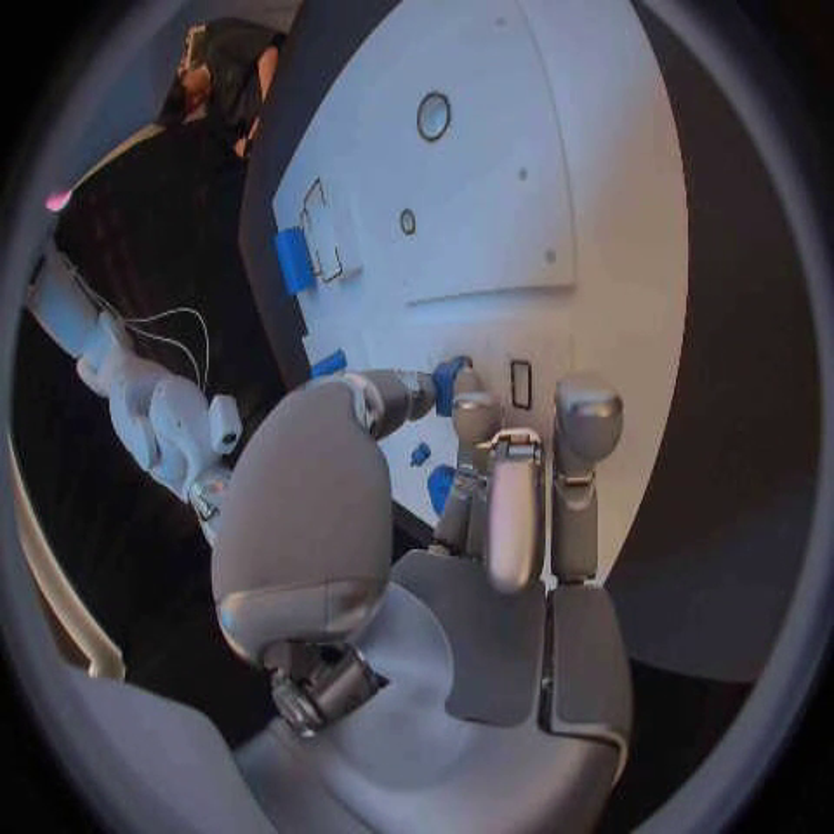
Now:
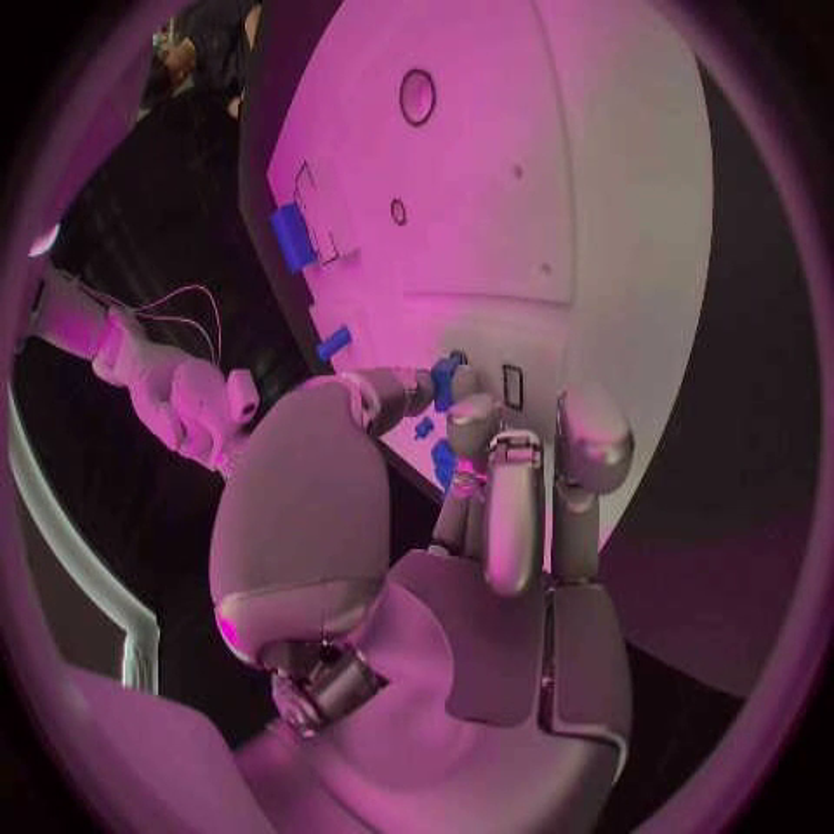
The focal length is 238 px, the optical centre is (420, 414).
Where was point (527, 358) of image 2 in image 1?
[532, 351]
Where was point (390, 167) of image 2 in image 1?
[402, 181]
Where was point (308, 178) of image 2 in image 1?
[319, 194]
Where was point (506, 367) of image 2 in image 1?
[514, 363]
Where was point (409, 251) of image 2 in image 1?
[415, 259]
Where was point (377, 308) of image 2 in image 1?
[376, 326]
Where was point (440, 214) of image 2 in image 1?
[449, 219]
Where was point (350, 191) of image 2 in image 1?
[358, 209]
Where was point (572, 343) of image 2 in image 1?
[575, 328]
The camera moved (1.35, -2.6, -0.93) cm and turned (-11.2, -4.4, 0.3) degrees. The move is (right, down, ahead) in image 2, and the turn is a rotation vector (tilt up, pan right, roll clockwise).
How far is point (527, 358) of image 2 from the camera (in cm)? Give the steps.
In image 1: (532, 351)
Lens distortion: too large to triangulate
Depth by eye: about 11.5 cm
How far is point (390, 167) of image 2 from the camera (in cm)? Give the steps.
In image 1: (402, 181)
Lens distortion: too large to triangulate
Depth by eye: about 10.6 cm
